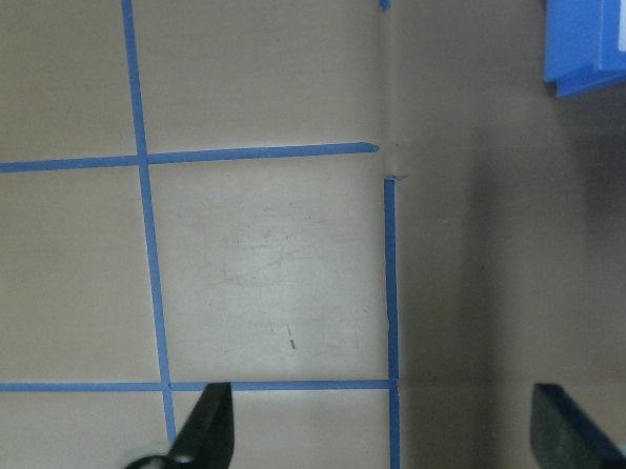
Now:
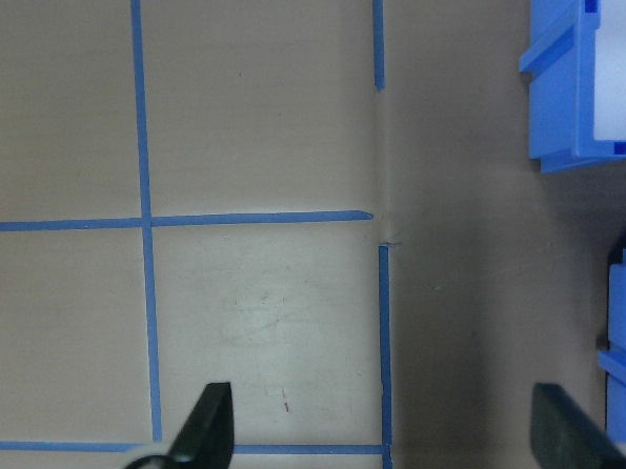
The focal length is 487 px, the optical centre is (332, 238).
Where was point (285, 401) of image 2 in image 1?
[291, 338]
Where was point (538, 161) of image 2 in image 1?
[553, 84]
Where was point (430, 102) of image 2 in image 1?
[439, 22]
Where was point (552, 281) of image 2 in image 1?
[565, 212]
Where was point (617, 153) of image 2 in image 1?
out of view
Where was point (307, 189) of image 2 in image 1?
[309, 121]
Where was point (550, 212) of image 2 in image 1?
[565, 140]
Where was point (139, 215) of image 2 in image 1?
[134, 152]
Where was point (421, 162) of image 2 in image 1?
[429, 88]
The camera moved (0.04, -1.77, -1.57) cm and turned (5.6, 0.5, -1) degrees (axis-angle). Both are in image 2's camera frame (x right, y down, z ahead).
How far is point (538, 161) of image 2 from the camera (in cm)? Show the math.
Match in image 1: (553, 84)
Lens distortion: small
Corrected for the turn = (553, 84) rotated by (-5.6, -0.5, 1) degrees = (545, 139)
Shift in y = 139 - 161 = -22 px
Pixels from centre = 139 - 238 = -99 px
Depth = (focal length * move down - pixels from centre * move ahead) / shift = (487 * (-1.77) - (-99) * (-1.57)) / (-22) = (-861.99 - 155.43) / (-22) = -1017.42 / (-22) = 46.2 cm
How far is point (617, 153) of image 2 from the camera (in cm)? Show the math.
Match in image 1: out of view, so can't triangulate
Depth by eye: about 33.5 cm
